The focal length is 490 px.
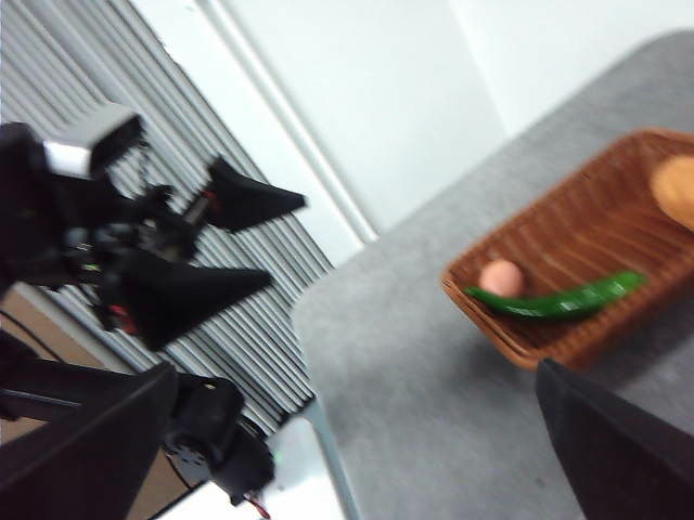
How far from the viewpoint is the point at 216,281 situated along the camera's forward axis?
0.310 m

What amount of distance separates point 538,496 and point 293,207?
0.300 meters

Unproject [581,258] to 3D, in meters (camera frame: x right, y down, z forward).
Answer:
(0.241, 0.000, 0.523)

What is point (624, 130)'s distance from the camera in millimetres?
657

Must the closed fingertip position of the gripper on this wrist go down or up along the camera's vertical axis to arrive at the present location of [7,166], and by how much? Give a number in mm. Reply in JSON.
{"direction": "up", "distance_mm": 82}

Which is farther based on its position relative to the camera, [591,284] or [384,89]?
[384,89]

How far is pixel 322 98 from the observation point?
3.660ft

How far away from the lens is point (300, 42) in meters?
1.056

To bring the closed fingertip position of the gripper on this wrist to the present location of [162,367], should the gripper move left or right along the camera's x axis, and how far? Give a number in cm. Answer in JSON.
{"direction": "left", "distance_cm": 4.7}

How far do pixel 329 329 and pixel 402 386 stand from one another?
0.609 feet

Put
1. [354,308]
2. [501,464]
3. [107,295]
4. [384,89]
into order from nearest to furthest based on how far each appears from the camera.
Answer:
[107,295], [501,464], [354,308], [384,89]

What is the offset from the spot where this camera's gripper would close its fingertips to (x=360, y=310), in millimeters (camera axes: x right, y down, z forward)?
(6, 44, 564)

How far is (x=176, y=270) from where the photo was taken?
307 mm

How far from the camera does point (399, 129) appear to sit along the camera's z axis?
118.2 centimetres

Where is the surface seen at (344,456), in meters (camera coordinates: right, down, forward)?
(-0.012, 0.207, 0.511)

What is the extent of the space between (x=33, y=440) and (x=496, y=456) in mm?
405

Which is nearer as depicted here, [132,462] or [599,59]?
[132,462]

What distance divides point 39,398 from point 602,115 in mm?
773

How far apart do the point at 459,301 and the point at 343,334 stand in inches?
8.71

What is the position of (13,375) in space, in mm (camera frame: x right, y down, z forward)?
(-319, 109, 456)

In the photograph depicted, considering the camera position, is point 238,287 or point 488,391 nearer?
point 238,287

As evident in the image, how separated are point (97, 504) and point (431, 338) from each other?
19.61 inches

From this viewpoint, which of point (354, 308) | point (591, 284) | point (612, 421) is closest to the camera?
point (612, 421)

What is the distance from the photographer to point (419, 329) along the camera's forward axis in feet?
1.939

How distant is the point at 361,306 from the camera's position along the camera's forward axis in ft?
2.280

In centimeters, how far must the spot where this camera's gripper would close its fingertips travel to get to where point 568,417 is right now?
4.8

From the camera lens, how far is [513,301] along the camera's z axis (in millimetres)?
484
